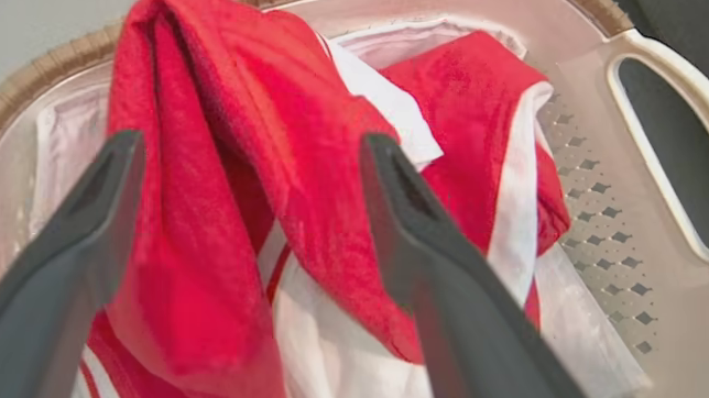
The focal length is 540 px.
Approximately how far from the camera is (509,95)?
0.784ft

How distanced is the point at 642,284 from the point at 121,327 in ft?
0.778

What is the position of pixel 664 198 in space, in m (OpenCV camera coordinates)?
(0.135, -0.002, 0.270)

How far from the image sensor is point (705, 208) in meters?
0.458

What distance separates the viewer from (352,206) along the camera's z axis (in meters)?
0.155

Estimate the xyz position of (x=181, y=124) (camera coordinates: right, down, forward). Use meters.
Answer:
(-0.047, -0.020, 0.144)

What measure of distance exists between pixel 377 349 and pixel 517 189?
85 mm

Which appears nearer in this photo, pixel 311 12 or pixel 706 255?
pixel 311 12

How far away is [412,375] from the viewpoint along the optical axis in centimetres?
21.2

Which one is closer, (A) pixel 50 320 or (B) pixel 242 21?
(A) pixel 50 320

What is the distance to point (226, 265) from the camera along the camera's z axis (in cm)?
17.2

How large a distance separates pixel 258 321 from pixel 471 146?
116 mm

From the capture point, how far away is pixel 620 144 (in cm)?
27.7

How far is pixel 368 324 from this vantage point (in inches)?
6.80

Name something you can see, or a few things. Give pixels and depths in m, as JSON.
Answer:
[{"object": "clothing", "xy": [214, 103], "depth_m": 0.142}]

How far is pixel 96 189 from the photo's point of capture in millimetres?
86

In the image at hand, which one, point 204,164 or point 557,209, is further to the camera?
point 557,209

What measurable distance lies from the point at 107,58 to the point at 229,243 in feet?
0.267
